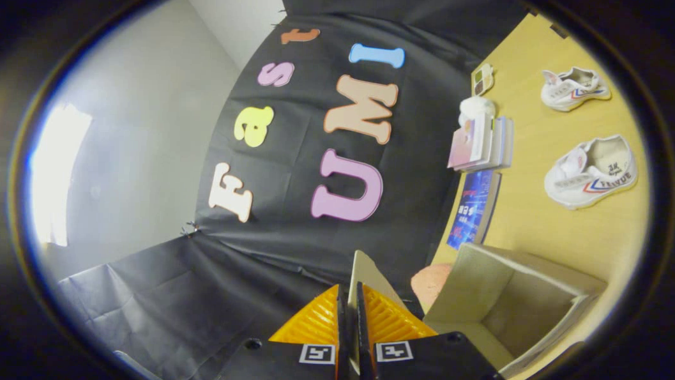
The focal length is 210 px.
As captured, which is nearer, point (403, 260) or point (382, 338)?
point (382, 338)

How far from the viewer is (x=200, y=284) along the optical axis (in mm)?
671

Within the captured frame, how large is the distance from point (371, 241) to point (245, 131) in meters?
0.916

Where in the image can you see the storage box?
(513,303)

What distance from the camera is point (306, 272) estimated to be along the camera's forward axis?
937 millimetres

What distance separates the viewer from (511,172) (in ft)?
1.374

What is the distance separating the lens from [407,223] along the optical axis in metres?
0.887

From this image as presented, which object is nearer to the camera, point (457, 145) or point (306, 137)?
point (457, 145)

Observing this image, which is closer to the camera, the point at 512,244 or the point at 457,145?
the point at 512,244

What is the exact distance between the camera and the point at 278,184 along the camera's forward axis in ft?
3.249

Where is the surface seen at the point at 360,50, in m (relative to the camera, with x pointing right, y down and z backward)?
(0.110, -0.896, -0.904)

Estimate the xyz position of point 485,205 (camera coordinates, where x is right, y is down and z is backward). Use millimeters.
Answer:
(395, 39, -459)

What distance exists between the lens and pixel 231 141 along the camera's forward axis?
1.045m

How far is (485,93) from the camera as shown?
0.602 m

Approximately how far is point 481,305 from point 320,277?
2.540 ft

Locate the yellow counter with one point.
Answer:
(535, 223)

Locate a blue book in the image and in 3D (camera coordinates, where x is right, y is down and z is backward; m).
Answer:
[474, 210], at (0.394, 0.060, -0.508)

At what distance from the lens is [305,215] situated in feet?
3.188

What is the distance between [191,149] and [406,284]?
59.35 inches

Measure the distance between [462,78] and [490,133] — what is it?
0.614 metres
